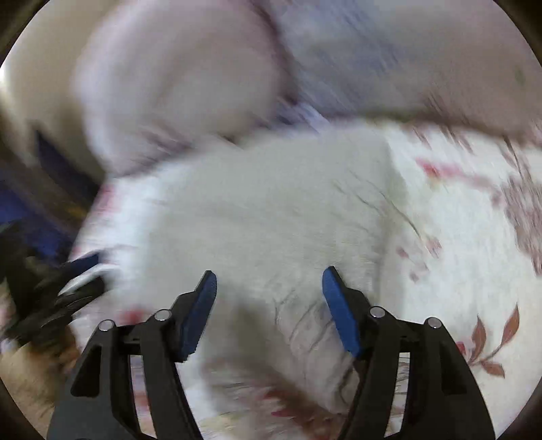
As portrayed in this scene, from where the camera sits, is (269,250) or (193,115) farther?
(193,115)

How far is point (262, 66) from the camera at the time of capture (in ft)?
0.745

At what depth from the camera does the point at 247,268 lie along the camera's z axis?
18.6cm

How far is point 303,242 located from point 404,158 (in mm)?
130

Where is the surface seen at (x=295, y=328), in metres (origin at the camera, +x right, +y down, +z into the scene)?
(0.020, 0.065, 0.148)

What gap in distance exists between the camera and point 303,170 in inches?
8.56

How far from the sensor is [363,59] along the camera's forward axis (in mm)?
180

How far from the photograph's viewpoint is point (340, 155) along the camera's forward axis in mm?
210

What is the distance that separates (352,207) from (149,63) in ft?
1.044

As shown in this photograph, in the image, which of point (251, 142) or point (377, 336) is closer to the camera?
point (377, 336)

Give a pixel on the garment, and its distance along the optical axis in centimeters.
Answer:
(271,210), 20.7 centimeters

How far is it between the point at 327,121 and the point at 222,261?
0.632ft

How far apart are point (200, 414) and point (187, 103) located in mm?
358

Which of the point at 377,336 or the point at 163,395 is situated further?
the point at 377,336

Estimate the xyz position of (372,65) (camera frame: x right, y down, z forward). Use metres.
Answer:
(0.113, -0.175, 0.181)

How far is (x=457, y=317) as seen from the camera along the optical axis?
0.359 feet

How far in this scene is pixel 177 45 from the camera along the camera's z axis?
0.208 meters

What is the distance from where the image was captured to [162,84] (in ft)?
0.841
